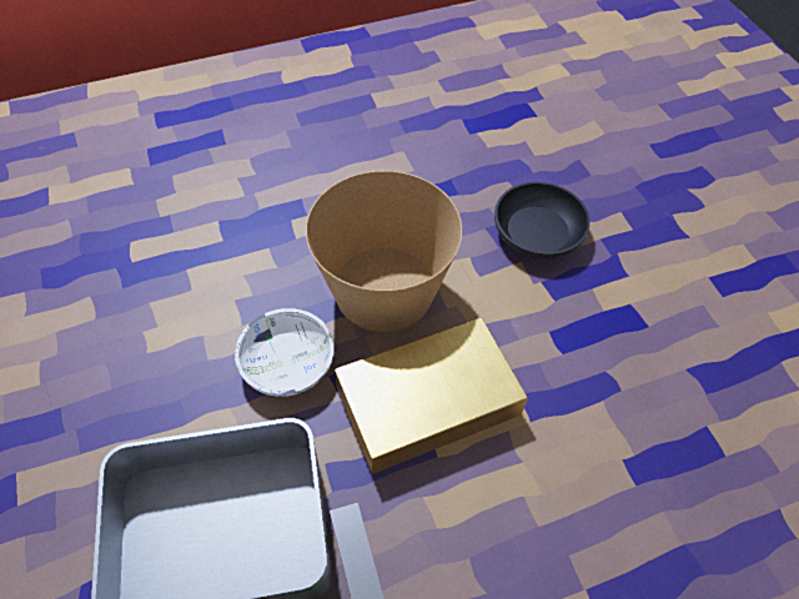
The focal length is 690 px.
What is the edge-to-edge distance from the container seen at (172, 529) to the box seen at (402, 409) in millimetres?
Roughly 35 mm
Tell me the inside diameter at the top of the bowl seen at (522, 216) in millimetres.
Roughly 85 mm
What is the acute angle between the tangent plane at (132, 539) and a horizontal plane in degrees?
Roughly 0 degrees
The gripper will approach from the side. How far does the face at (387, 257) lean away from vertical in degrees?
Roughly 90 degrees
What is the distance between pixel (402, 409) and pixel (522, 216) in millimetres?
Roughly 254 mm
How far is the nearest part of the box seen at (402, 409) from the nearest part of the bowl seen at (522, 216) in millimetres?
Roughly 92 mm
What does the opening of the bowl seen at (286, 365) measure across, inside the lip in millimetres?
Roughly 75 mm
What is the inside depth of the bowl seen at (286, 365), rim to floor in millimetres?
Roughly 17 mm
